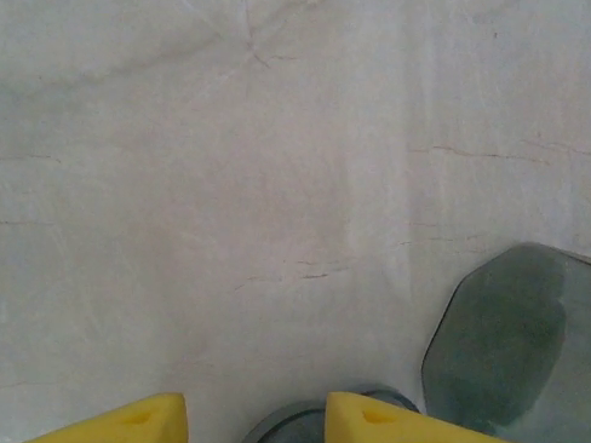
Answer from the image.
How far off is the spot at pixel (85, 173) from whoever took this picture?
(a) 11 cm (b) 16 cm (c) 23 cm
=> (a) 11 cm
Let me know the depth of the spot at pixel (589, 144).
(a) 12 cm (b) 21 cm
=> (b) 21 cm
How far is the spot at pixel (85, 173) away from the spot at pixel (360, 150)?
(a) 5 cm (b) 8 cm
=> (b) 8 cm
